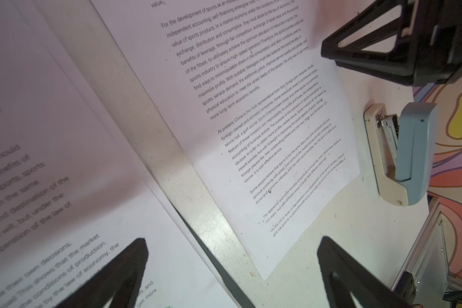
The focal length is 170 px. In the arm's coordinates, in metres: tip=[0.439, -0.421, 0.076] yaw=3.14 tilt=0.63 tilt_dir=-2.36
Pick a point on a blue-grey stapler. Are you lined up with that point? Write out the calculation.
Blue-grey stapler: at (403, 152)
Spot straight below the gripper: (196, 214)
Gap right in the image: about 0.280 m
Gap up in the image: about 0.044 m
Image right, in the arm's axes = (cos(yaw), sin(yaw)) = (cos(3.14), sin(3.14)) = (-1.000, 0.002)
Image up, in the arm's axes = (-sin(yaw), cos(yaw)) = (-0.002, -1.000)
Move = gap right * image right + gap up * image up = 0.280 * (-1.000, 0.002) + 0.044 * (-0.002, -1.000) = (-0.280, -0.043) m
Goal = tip + move = (0.439, -0.421) + (-0.280, -0.043) = (0.159, -0.464) m
Length of the move = sqrt((-0.280)^2 + (-0.043)^2) = 0.283 m
Lined up (within 0.02 m)? 0.283 >= 0.02, so no
